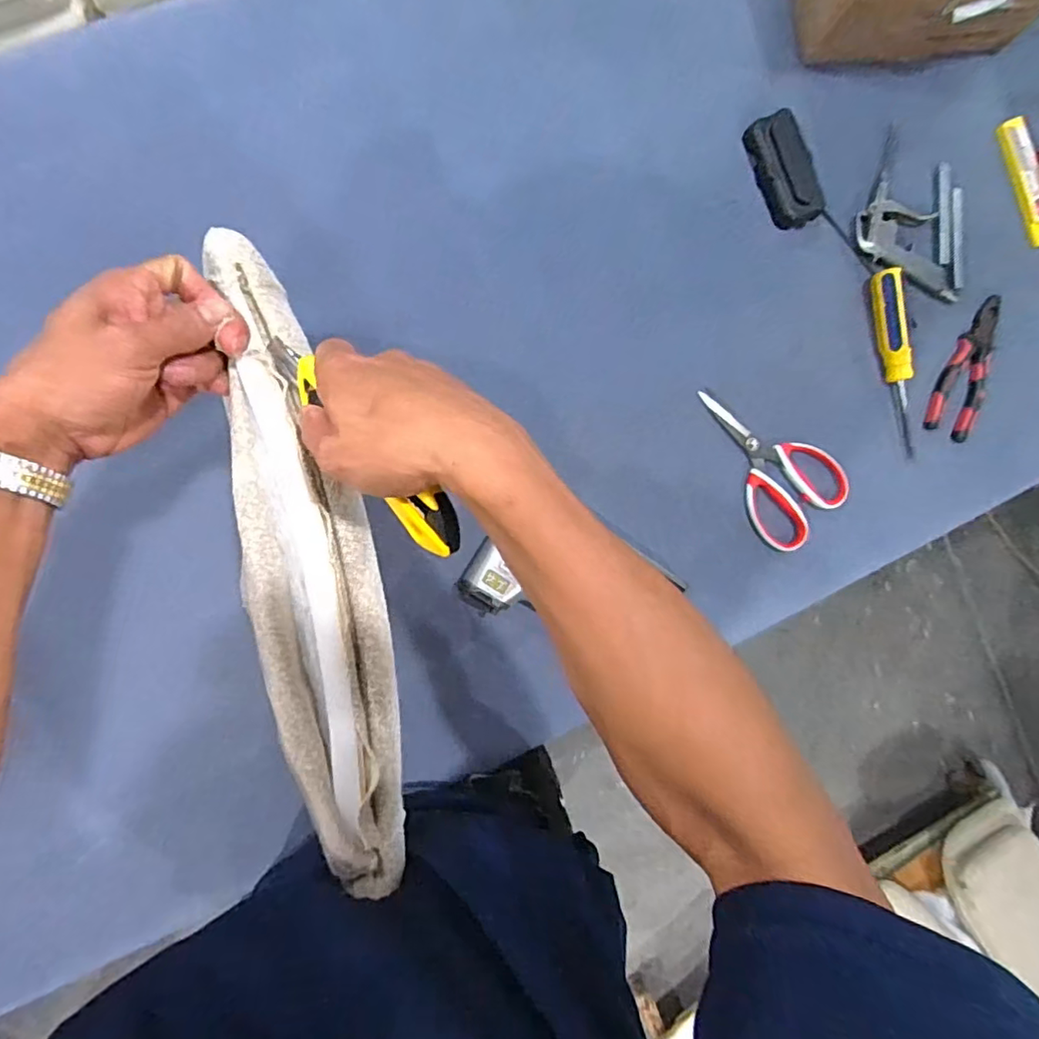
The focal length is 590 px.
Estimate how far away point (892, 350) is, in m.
0.604
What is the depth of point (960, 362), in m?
0.633
